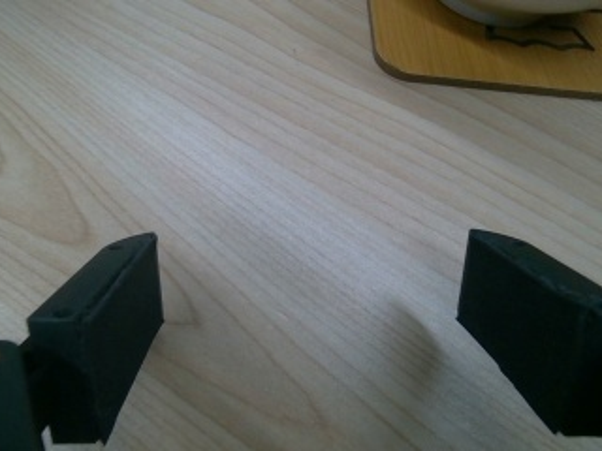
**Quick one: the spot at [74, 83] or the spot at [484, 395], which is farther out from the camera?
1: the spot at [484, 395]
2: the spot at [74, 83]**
2

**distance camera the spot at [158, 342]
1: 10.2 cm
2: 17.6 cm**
1

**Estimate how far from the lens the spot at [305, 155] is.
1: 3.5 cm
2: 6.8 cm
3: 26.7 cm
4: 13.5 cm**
4

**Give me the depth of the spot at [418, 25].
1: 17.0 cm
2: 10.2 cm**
1

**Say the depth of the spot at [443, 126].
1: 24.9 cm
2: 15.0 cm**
2

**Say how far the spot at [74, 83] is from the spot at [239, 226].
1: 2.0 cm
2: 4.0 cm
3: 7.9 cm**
3

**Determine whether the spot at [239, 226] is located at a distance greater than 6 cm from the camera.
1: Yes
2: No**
1

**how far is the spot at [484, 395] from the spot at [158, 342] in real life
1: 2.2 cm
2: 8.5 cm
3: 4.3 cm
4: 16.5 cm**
2

